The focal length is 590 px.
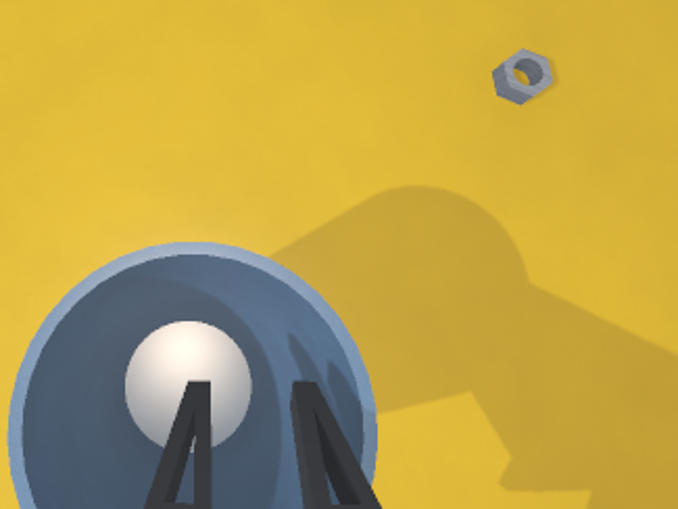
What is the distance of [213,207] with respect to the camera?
0.242 m

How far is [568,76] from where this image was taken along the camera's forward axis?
29.2 cm

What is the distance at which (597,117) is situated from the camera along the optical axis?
293 millimetres

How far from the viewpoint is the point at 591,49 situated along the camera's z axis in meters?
0.297

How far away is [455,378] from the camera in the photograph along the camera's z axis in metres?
0.259

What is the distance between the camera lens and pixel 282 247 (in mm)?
248

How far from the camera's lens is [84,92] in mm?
234
